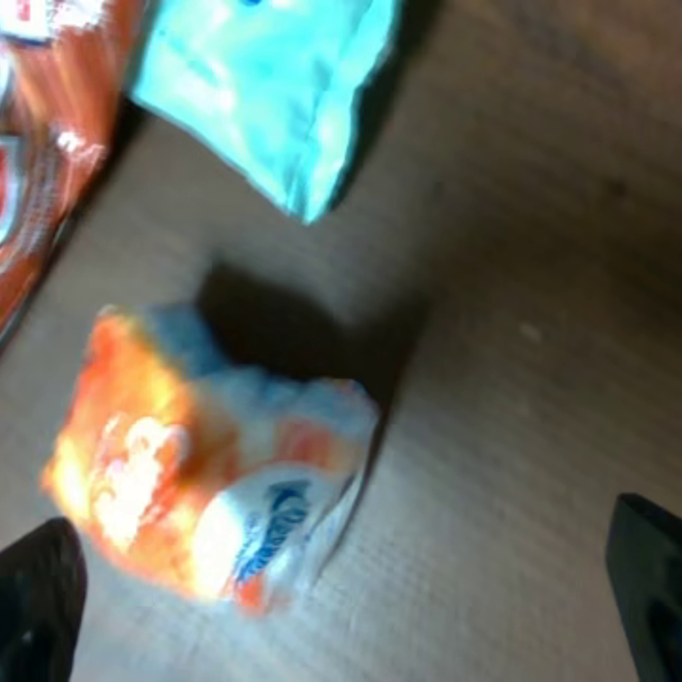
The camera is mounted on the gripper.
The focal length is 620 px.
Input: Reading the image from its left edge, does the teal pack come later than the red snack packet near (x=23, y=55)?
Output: Yes.
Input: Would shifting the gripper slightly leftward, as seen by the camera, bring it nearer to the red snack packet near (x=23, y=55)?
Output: Yes.
